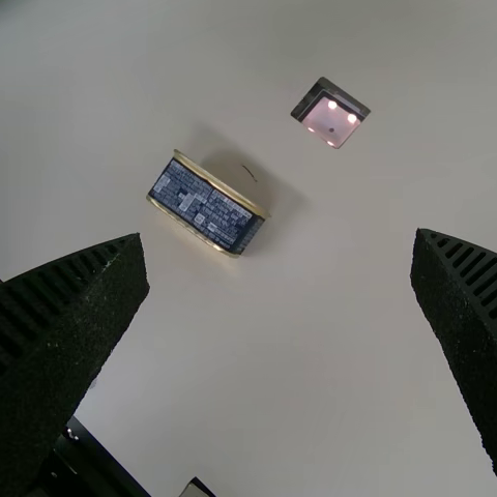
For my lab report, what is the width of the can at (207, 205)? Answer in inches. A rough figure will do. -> 2 inches
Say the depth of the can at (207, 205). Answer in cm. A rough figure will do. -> 34 centimeters
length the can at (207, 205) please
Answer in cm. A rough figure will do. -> 9 centimeters
